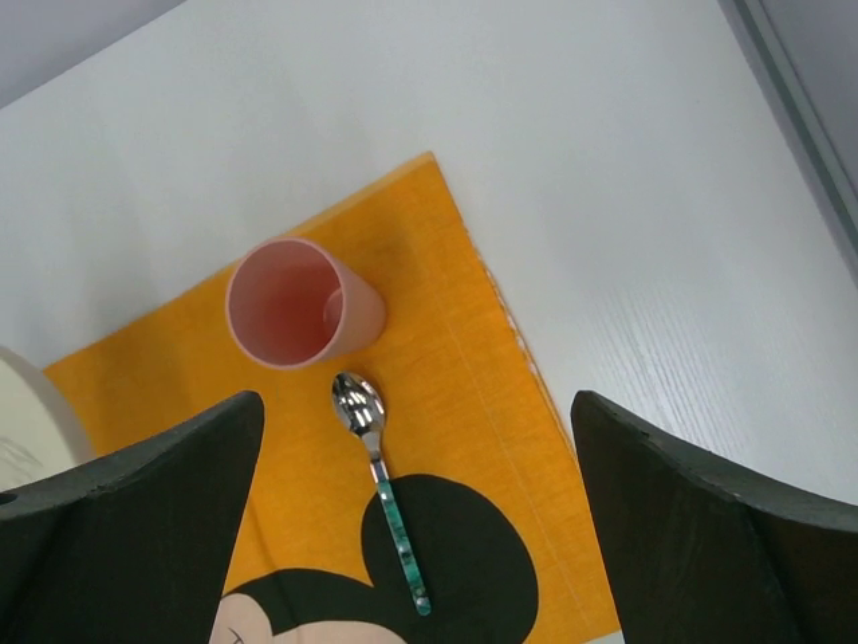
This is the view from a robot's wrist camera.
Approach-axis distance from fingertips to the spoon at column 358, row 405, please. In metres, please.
I'd say 0.150 metres.
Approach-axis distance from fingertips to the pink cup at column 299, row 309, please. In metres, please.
I'd say 0.206 metres.
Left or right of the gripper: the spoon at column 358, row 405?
Confirmed: left.
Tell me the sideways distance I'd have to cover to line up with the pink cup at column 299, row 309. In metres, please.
Around 0.101 metres to the left.
